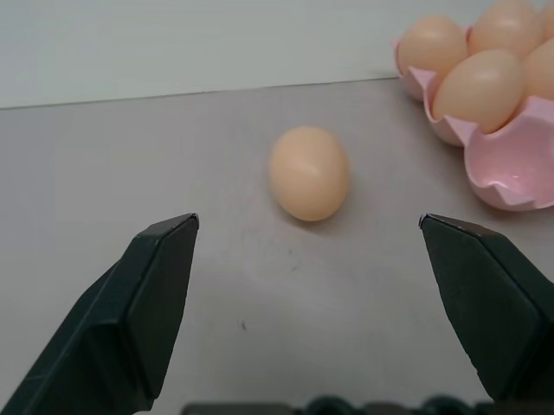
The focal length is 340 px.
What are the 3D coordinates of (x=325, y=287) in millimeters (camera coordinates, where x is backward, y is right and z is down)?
(-151, 22, 35)

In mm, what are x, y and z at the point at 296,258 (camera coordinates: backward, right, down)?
(-161, 9, 23)

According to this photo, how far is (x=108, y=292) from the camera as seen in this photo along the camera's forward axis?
6.3 centimetres

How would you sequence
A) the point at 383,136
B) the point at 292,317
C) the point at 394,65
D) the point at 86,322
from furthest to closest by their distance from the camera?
the point at 394,65, the point at 383,136, the point at 292,317, the point at 86,322

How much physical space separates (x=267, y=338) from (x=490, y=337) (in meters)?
0.09

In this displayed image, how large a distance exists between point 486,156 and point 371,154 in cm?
5.9

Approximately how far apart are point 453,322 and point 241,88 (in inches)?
8.13

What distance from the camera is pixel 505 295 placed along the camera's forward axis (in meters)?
0.07

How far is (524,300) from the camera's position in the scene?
62 mm

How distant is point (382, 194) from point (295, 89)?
105mm

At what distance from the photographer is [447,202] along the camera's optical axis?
178 millimetres

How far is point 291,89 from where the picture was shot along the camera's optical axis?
0.24 m

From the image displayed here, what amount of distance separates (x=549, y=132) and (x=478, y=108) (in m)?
0.04

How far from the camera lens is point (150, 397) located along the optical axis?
0.226ft

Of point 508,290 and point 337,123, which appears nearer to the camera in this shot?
point 508,290

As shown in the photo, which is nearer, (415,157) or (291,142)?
(291,142)

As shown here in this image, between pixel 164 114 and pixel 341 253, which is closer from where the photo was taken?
pixel 341 253

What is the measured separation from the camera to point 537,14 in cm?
21.1

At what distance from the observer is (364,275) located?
6.08 inches

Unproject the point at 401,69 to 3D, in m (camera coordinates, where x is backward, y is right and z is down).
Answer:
(-0.220, 0.081, -0.092)

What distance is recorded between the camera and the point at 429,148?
20.3cm

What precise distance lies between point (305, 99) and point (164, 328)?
194mm

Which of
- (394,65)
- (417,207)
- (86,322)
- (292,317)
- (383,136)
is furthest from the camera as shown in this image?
(394,65)
